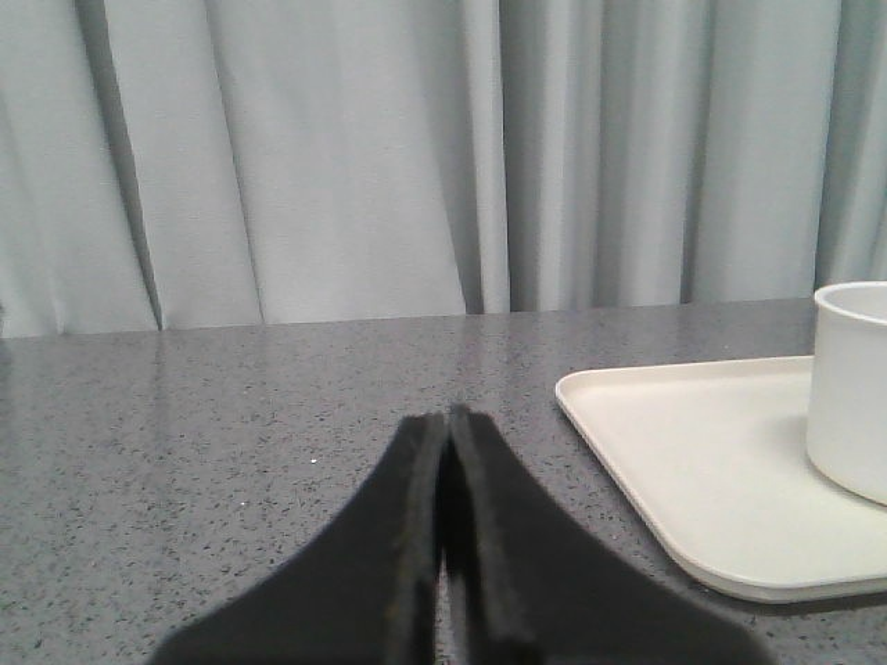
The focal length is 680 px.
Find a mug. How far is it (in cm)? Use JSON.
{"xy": [854, 387], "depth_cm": 30.4}
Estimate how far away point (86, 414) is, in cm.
44.2
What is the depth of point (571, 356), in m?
0.525
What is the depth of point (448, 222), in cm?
64.1
